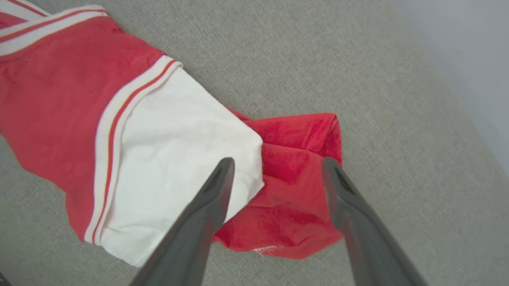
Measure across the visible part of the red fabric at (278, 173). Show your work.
Actual size ≈ 12.2 cm
Edges: (277, 256), (280, 117)
Apparent size = √((280 - 277)² + (256 - 117)²) = 139 px
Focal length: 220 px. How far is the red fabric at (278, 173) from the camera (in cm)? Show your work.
Distance from the camera = focal length · actual size / apparent size = 220 · 12.2 / 139 = 19.3 cm
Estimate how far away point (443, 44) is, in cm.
39.9
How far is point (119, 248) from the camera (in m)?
0.162
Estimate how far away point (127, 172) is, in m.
0.163
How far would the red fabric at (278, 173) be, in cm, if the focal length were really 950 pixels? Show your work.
Distance from the camera = focal length · actual size / apparent size = 950 · 12.2 / 139 = 83.4 cm
